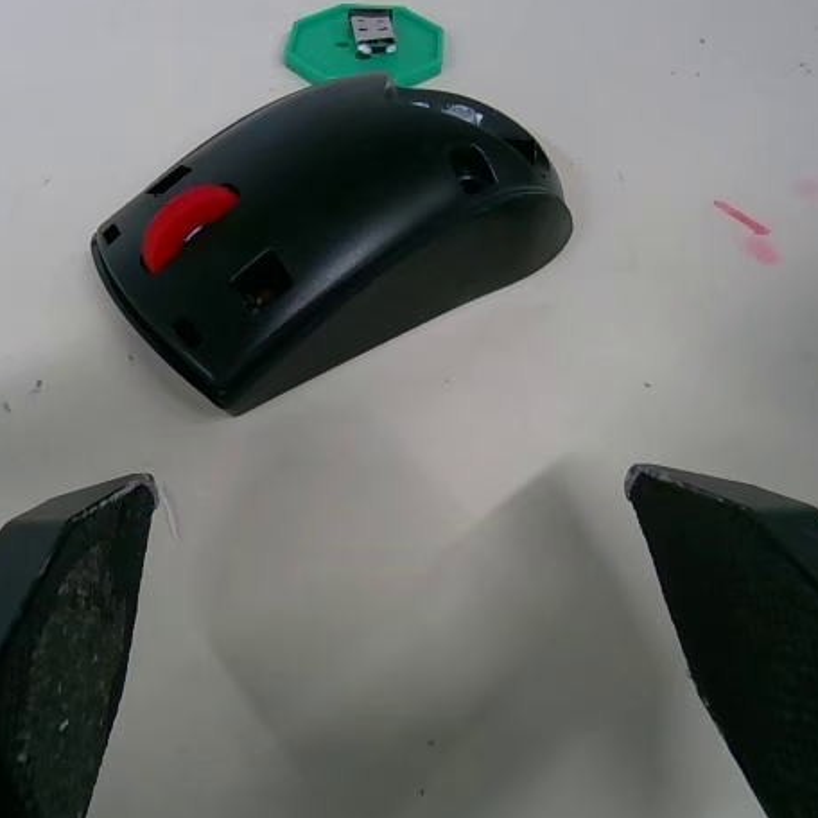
Input: If a lamp at the camera lit two equally pale objects, which would get more light, the mouse or the green disc?
Output: the mouse
Input: Does `assert z(the mouse) <= z(the green disc)` pass, with z the distance along the camera's optical axis?
Output: yes
